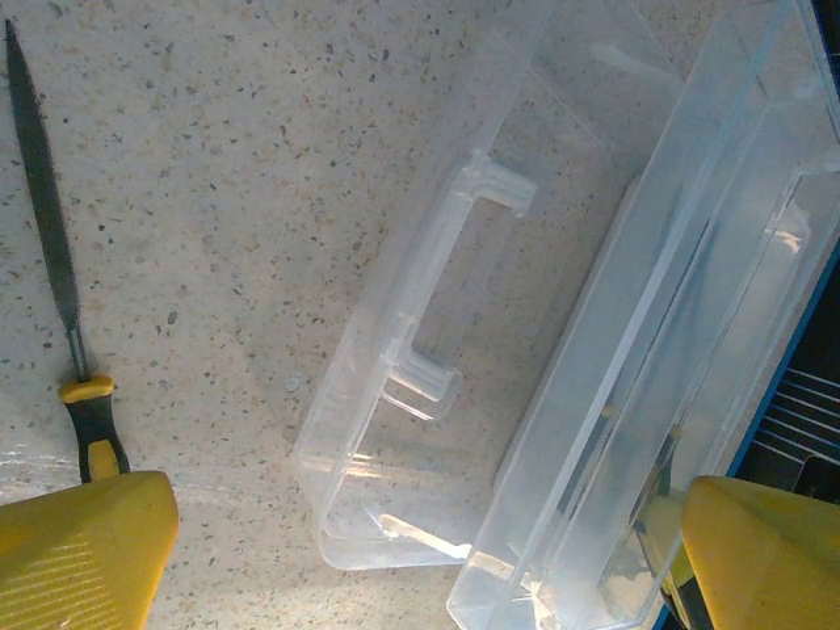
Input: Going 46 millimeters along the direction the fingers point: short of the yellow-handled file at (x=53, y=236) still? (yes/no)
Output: yes
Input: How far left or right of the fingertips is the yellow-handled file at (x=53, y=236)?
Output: Approximately 4.9 inches to the left.
